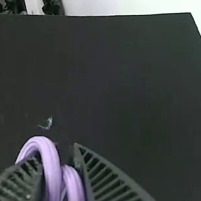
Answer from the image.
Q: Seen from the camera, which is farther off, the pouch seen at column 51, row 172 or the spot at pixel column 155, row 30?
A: spot at pixel column 155, row 30
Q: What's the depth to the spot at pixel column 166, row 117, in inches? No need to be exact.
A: 16
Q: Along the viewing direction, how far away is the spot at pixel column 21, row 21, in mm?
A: 403
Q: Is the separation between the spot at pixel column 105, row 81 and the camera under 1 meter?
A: Yep
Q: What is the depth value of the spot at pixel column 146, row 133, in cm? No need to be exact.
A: 38
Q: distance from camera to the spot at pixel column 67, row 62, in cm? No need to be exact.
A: 39
